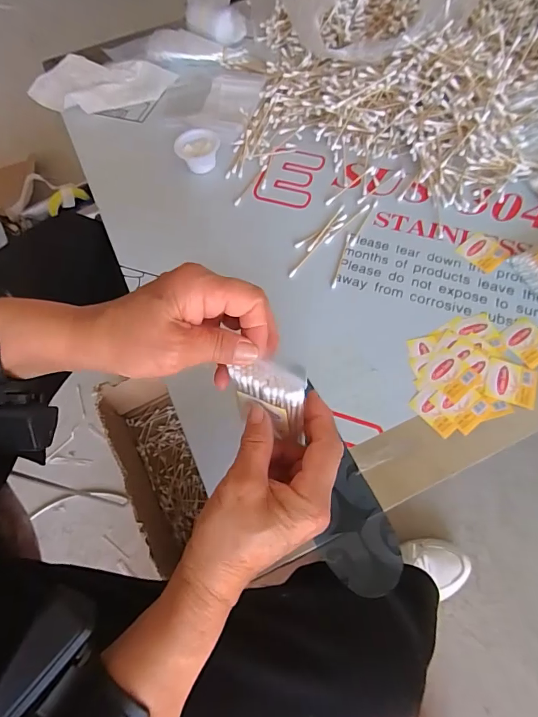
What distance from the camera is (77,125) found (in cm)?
57.9

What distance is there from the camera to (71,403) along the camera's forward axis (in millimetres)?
871

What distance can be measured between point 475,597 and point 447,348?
0.539m

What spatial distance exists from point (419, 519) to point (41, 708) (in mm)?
663

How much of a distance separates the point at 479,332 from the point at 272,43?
0.506 meters

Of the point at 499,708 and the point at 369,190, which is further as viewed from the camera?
the point at 499,708

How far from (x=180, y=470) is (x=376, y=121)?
652mm

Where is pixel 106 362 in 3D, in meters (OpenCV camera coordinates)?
(-0.095, 0.002, 0.243)

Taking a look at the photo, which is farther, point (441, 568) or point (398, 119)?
point (441, 568)

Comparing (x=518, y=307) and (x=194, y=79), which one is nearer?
(x=518, y=307)

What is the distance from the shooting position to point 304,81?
0.541 m

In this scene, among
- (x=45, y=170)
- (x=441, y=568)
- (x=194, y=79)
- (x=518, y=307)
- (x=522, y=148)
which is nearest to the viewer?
(x=518, y=307)

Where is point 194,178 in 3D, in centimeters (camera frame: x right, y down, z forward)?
(-9.2, -22.3, 51.5)

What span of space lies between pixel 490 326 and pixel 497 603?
54.9 cm

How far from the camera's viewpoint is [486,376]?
38.0cm

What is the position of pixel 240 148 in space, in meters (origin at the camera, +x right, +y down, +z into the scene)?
(-0.035, -0.263, 0.522)

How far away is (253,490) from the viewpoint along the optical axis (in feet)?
0.800

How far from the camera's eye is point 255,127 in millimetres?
533

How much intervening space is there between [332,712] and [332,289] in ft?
1.122

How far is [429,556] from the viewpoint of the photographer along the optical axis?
26.37 inches

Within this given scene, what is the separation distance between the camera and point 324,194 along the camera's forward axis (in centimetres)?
48.7

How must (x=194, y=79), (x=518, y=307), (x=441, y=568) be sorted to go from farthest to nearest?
(x=441, y=568) → (x=194, y=79) → (x=518, y=307)

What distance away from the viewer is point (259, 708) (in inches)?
9.93
